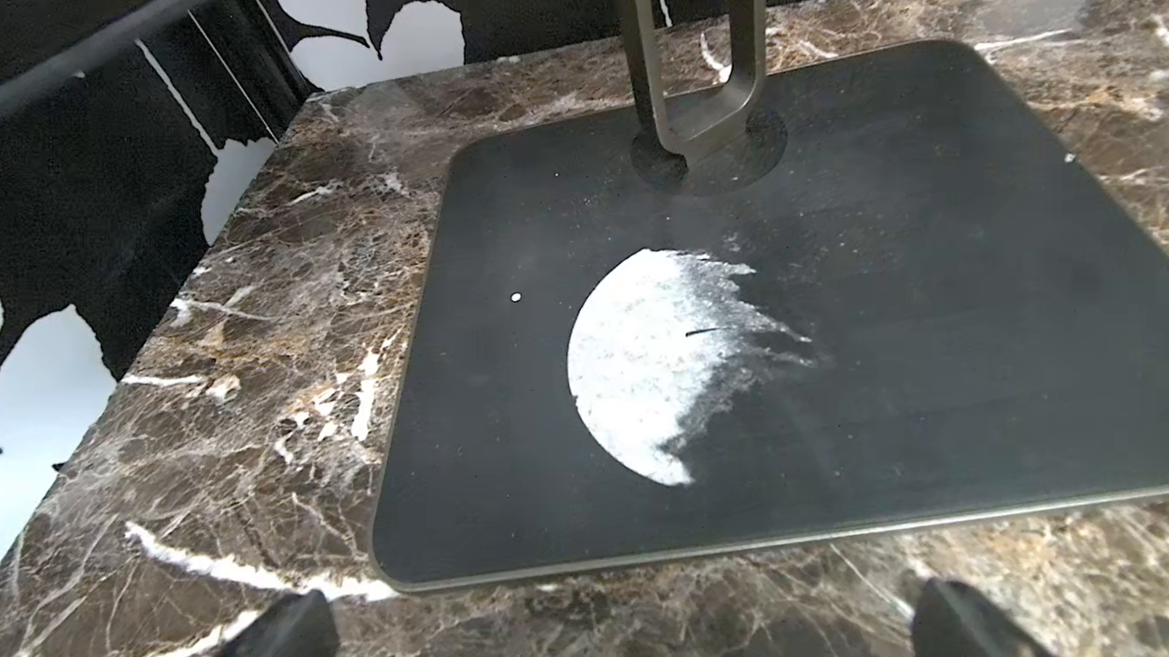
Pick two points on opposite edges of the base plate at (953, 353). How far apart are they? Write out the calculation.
Real size ≈ 25.8 cm
Edge pixels: (411, 350), (1163, 252)
Size in pixels = √((1163 - 411)² + (350 - 252)²) = 758 px
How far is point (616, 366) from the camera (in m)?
0.202
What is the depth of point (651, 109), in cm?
24.3
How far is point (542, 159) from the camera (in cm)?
29.6
